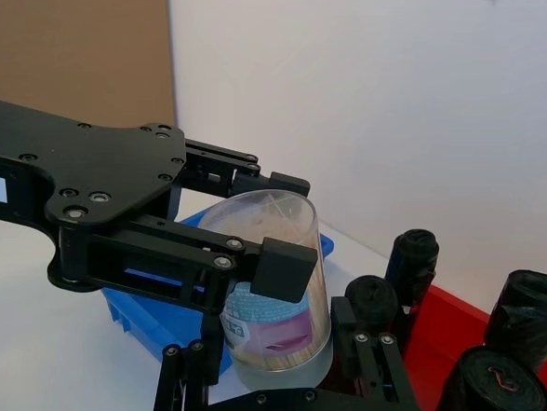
Measure the straight-line distance from pixel column 503, row 300 to pixel column 485, row 161. Report lengths in metres. Reply in plain English.
Measured point to point, pixel column 503, row 300 and pixel column 485, row 161 are 0.190 metres apart.
Measure the straight-line distance from pixel column 540, row 363 to pixel column 315, row 257. Report lengths in metres. Reply in plain English.
Measured point to point, pixel column 540, row 363 and pixel column 315, row 257 are 0.290 metres apart.
Measure the straight-line distance from pixel column 222, row 156 to pixel column 156, row 335. Report lengths in metres. Reply in plain English.
Measured point to point, pixel column 222, row 156 and pixel column 156, row 335 are 0.226 metres apart.
Who's farther from the camera here, pixel column 83, row 14 or pixel column 540, row 363? Reply in plain English.
Of the two, pixel column 83, row 14 and pixel column 540, row 363, the farther is pixel column 83, row 14.
What is the depth value of pixel column 222, row 156 in metres? Reply in plain English.
Measured from the camera, pixel column 222, row 156 is 0.172 metres away.
Pixel column 485, row 161 vs pixel column 156, row 335, which is nearer the lens? Reply in plain English.
Between pixel column 485, row 161 and pixel column 156, row 335, the one closer to the camera is pixel column 156, row 335.
